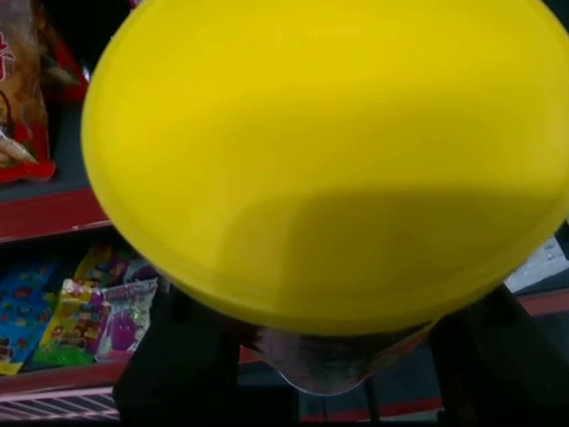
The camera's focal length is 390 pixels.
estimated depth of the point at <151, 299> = 71.8 cm
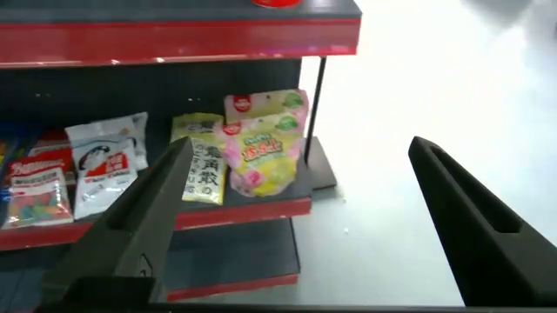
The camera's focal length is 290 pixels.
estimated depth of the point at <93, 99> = 70.8 cm
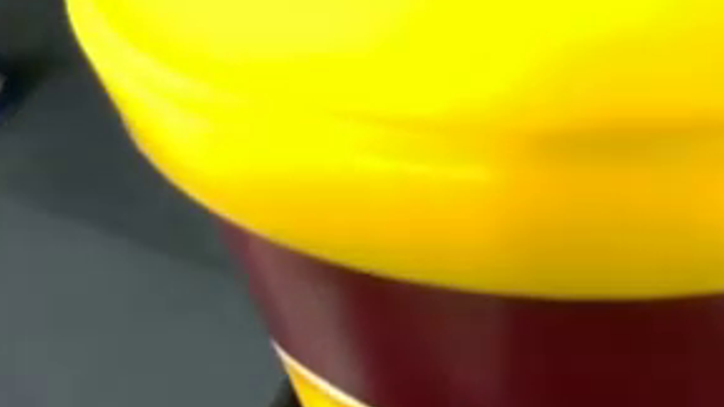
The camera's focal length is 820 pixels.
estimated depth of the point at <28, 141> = 42.0 cm
